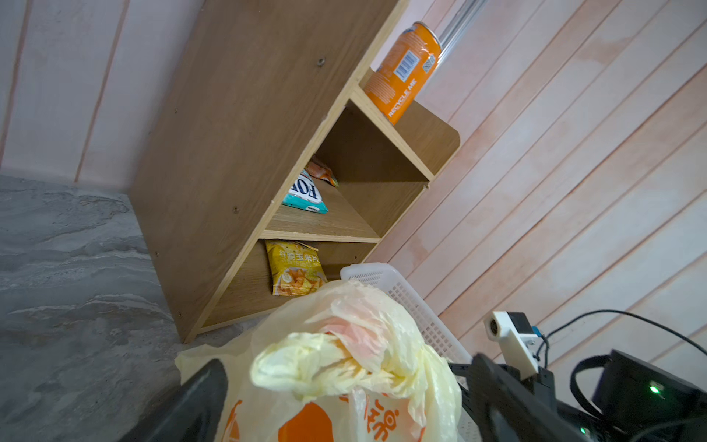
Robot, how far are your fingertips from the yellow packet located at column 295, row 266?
399 mm

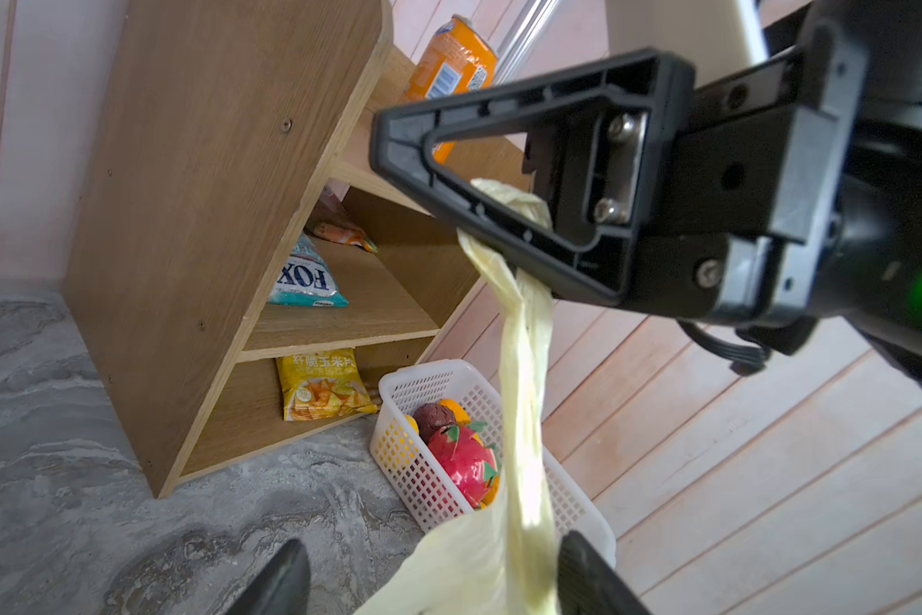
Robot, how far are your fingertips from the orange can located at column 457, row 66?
357 mm

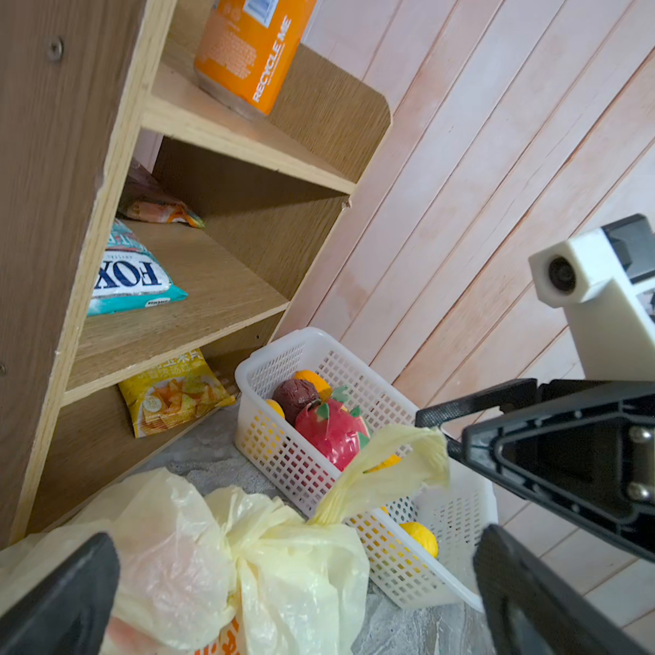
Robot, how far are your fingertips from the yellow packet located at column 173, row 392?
367 mm

